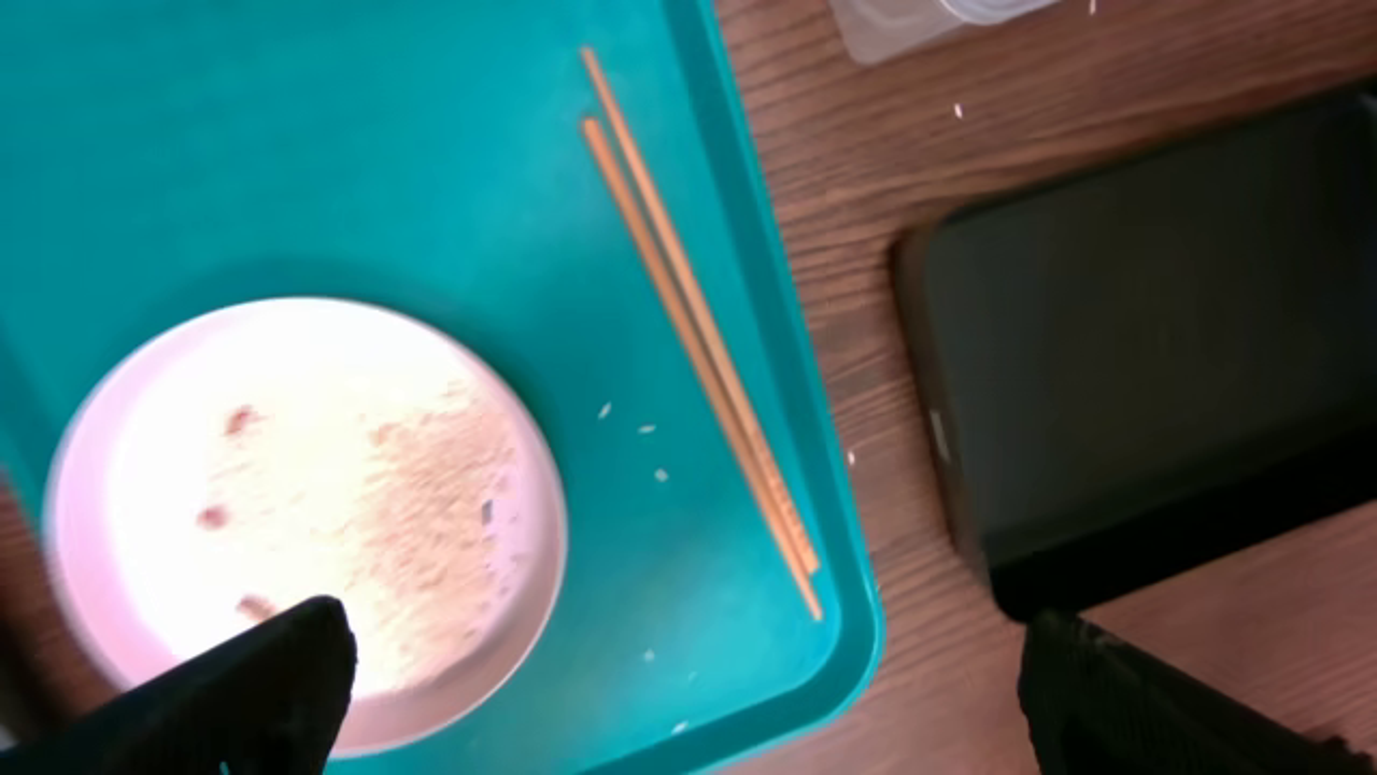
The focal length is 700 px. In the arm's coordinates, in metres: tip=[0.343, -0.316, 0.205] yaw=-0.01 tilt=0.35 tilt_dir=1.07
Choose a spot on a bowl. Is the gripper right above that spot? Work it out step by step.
Bowl: pixel (151, 614)
Where the gripper would land: (606, 395)
Error right in the image: about -0.179 m
Error up in the image: about -0.084 m
Image right, in the arm's axes = (cos(yaw), sin(yaw)) = (cos(-0.01), sin(-0.01)) = (1.000, -0.010)
Image up, in the arm's axes = (-sin(yaw), cos(yaw)) = (0.010, 1.000)
Move = error right * image right + error up * image up = -0.179 * (1.000, -0.010) + (-0.084) * (0.010, 1.000) = (-0.180, -0.082) m
New position = tip + move = (0.343, -0.316) + (-0.180, -0.082) = (0.163, -0.398) m
Distance to move = sqrt((-0.180)^2 + (-0.082)^2) = 0.198 m
Lined up (within 0.02 m)? 0.198 >= 0.02, so no
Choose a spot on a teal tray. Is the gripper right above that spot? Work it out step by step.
Teal tray: pixel (265, 147)
Where the gripper would land: (606, 395)
Error right in the image: about -0.128 m
Error up in the image: about 0.097 m
Image right, in the arm's axes = (cos(yaw), sin(yaw)) = (cos(-0.01), sin(-0.01)) = (1.000, -0.010)
Image up, in the arm's axes = (-sin(yaw), cos(yaw)) = (0.010, 1.000)
Move = error right * image right + error up * image up = -0.128 * (1.000, -0.010) + 0.097 * (0.010, 1.000) = (-0.127, 0.098) m
New position = tip + move = (0.343, -0.316) + (-0.127, 0.098) = (0.216, -0.218) m
Distance to move = sqrt((-0.127)^2 + 0.098^2) = 0.160 m
Lined up (within 0.02 m)? 0.160 >= 0.02, so no
